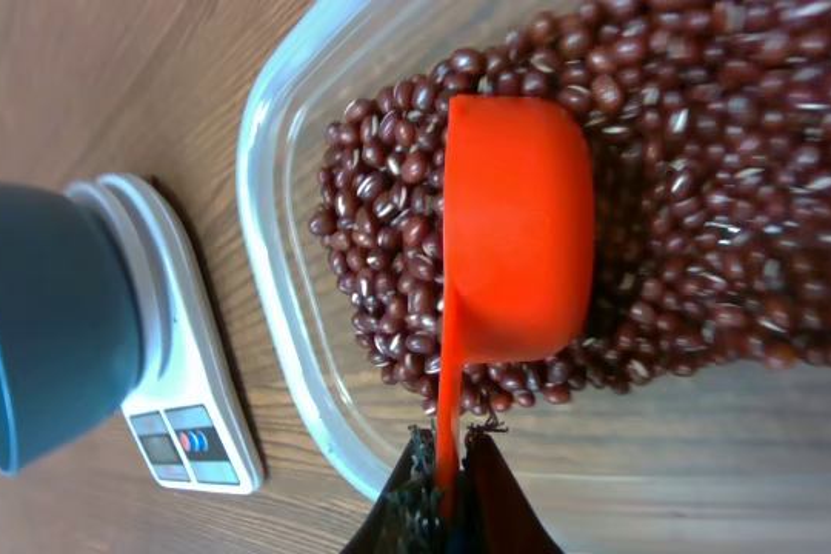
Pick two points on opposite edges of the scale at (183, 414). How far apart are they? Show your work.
Real span ≈ 21.8 cm
Opposite edges: (107, 174), (209, 492)
Span in pixels = √((209 - 107)² + (492 - 174)²) = 334 px
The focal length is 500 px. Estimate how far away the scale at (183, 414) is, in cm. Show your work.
Distance from the camera = focal length × real span / span in pixels = 500 × 21.8 / 334 = 32.6 cm
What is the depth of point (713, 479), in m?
0.146
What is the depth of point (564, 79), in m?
0.110
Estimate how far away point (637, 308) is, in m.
0.116
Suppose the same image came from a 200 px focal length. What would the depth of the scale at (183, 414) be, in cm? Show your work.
Distance from the camera = focal length × real span / span in pixels = 200 × 21.8 / 334 = 13.1 cm
